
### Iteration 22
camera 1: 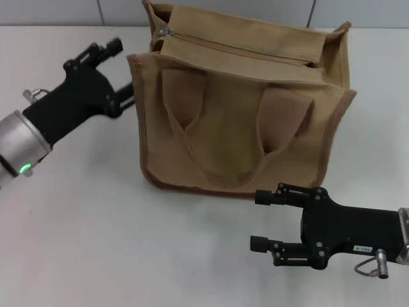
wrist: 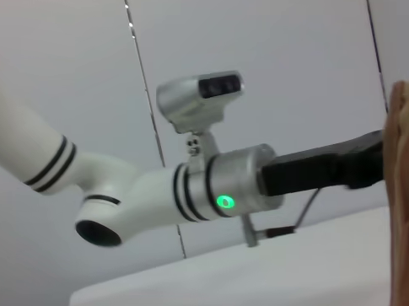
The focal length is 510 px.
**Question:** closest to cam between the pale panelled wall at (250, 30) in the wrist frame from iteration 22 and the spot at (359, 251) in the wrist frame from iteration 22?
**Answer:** spot at (359, 251) in the wrist frame from iteration 22

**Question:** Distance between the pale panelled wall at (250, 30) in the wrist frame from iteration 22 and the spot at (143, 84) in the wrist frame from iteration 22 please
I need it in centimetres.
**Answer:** 19.8


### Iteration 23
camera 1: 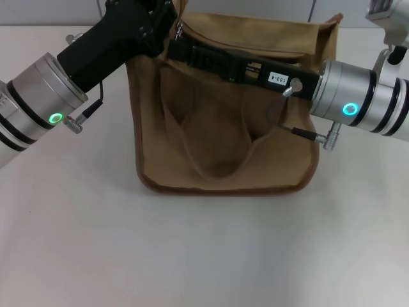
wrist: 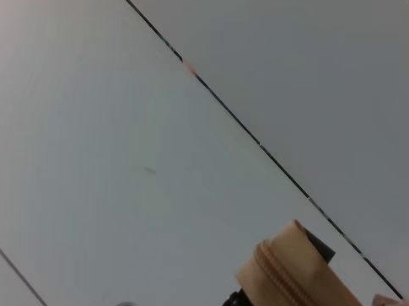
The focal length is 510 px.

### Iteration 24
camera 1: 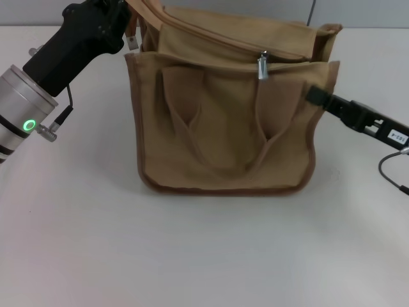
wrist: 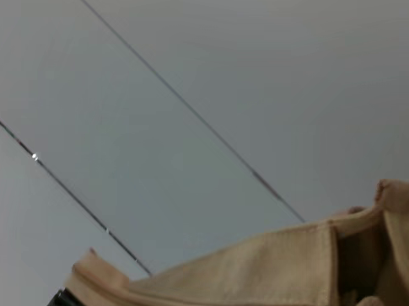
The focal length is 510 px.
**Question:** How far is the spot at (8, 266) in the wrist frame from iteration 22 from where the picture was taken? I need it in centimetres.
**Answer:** 78.6

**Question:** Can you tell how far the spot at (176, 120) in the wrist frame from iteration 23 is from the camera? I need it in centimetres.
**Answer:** 81.0

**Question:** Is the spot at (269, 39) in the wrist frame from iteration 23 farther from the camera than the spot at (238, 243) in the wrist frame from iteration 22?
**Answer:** No

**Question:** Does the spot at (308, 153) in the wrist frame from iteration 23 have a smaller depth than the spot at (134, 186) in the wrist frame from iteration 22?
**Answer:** No

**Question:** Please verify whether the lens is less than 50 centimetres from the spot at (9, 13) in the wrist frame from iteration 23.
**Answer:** No

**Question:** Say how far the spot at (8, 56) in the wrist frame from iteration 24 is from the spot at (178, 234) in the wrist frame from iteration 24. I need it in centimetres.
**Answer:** 39.2

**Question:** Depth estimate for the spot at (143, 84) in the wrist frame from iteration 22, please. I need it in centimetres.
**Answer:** 81.9

